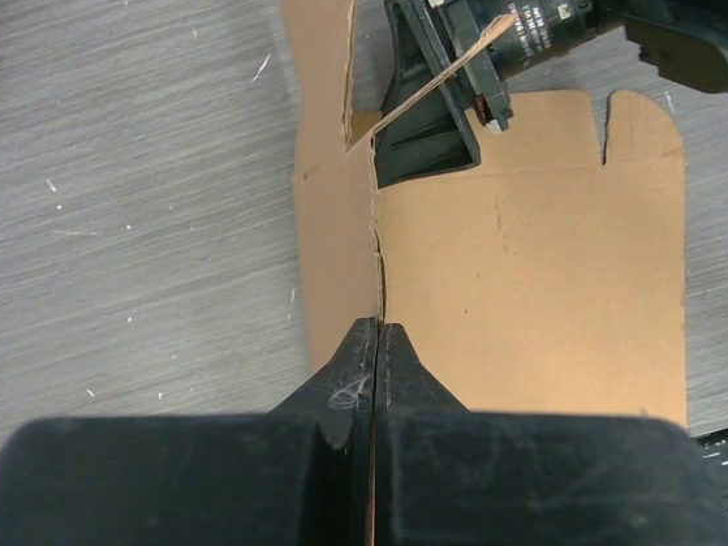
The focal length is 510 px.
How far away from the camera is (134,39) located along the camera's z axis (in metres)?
0.39

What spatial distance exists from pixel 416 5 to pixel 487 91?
6.0 cm

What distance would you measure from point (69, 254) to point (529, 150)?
366 millimetres

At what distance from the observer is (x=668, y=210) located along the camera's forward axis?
1.271 ft

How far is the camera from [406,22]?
251mm

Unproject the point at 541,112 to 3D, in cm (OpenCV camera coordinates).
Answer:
(13.4, -12.1, 38.2)

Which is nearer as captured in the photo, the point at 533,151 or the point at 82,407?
the point at 533,151

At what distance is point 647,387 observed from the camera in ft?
1.32

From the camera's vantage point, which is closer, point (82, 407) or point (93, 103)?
point (93, 103)

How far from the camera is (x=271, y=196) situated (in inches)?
15.59

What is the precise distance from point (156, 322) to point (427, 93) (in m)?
0.27

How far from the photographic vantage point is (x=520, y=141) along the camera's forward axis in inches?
15.16

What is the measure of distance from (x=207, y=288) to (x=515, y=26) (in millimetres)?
284

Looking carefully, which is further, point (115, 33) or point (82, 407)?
point (82, 407)

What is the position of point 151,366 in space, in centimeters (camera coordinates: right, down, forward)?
(-16.9, 7.5, 41.3)

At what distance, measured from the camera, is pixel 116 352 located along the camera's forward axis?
1.352 feet

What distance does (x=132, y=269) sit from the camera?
405 millimetres

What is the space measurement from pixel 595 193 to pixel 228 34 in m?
0.30

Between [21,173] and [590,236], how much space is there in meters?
0.44

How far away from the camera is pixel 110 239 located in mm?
403

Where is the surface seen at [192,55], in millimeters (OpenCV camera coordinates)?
(-130, -164, 386)
